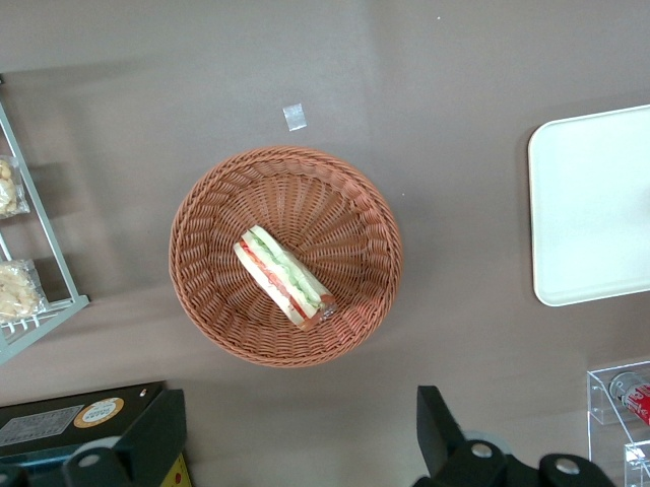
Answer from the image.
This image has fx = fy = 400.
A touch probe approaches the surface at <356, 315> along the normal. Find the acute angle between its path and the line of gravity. about 56 deg
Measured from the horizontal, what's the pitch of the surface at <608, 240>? about 0 deg
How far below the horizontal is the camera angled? about 77 deg
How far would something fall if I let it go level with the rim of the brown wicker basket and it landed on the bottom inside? about 1.8 inches
